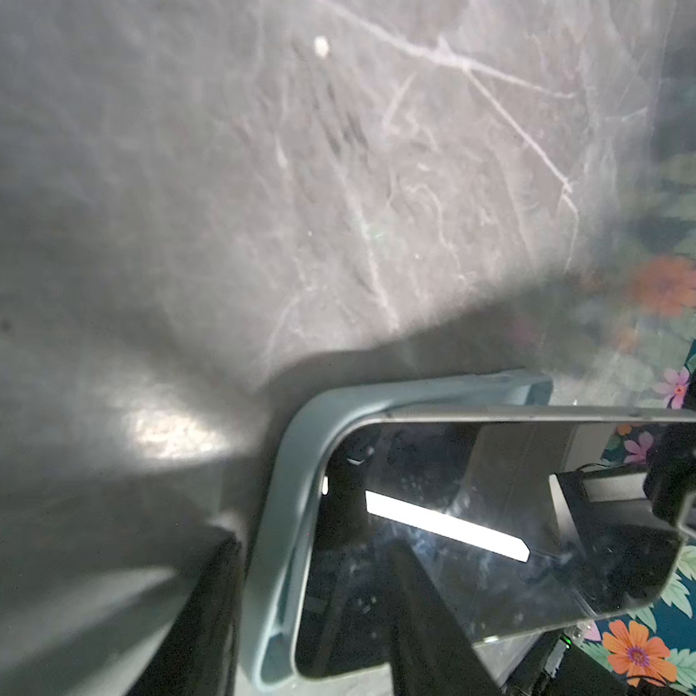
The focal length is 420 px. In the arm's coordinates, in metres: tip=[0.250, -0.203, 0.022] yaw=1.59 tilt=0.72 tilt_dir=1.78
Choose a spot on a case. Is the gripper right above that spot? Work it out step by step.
Case: at (286, 532)
Going straight down, the gripper lands at: (276, 528)
Offset right in the picture ≈ -0.005 m, ignoring height (the point only appears right of the landing spot because of the viewpoint)
Offset up in the picture ≈ 0.010 m
Picture right, in the arm's axes = (cos(yaw), sin(yaw)) = (cos(1.59), sin(1.59)) = (-0.019, 1.000)
Picture up, in the arm's axes = (-sin(yaw), cos(yaw)) = (-1.000, -0.019)
Move = offset right * picture right + offset up * picture up = -0.005 * (-0.019, 1.000) + 0.010 * (-1.000, -0.019) = (-0.010, -0.005) m
Goal = tip + move = (0.250, -0.203) + (-0.010, -0.005) = (0.240, -0.208) m
Length of the move = sqrt((-0.010)^2 + (-0.005)^2) = 0.011 m
Lined up (within 0.02 m)? 0.011 < 0.02, so yes
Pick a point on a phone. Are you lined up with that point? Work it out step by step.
Phone: at (489, 532)
Going straight down, the gripper lands at: (276, 528)
Offset right in the picture ≈ 0.049 m
Offset up in the picture ≈ -0.009 m
Picture right, in the arm's axes = (cos(yaw), sin(yaw)) = (cos(1.59), sin(1.59)) = (-0.019, 1.000)
Picture up, in the arm's axes = (-sin(yaw), cos(yaw)) = (-1.000, -0.019)
Move = offset right * picture right + offset up * picture up = 0.049 * (-0.019, 1.000) + (-0.009) * (-1.000, -0.019) = (0.008, 0.049) m
Goal = tip + move = (0.250, -0.203) + (0.008, 0.049) = (0.258, -0.154) m
Length of the move = sqrt(0.008^2 + 0.049^2) = 0.050 m
Lined up (within 0.02 m)? 0.050 >= 0.02, so no
